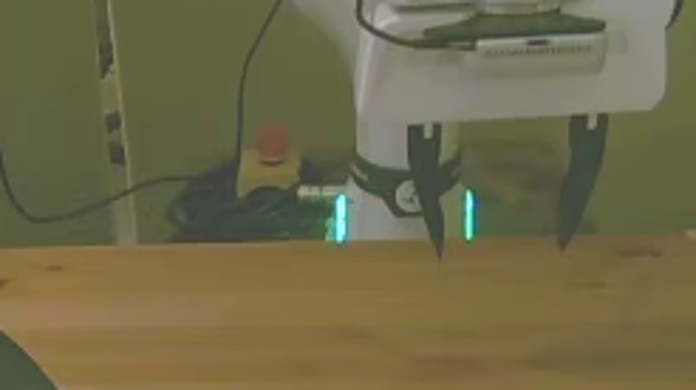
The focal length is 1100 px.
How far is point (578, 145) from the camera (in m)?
0.725
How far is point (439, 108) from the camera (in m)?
0.707
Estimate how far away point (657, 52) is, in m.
0.689
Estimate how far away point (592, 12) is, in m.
0.678
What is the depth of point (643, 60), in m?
0.692
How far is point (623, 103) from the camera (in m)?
0.705
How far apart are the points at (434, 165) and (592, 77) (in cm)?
11.3
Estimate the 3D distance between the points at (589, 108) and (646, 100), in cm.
3.6
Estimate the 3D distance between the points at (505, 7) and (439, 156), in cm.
11.1
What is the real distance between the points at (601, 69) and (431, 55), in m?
0.108
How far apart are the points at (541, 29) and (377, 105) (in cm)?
10.9
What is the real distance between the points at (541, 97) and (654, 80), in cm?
7.1
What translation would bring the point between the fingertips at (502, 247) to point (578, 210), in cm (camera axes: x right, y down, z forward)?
4.6, -2.3, -2.5
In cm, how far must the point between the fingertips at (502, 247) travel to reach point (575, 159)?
7.9
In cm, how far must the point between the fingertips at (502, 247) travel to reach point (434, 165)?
8.5
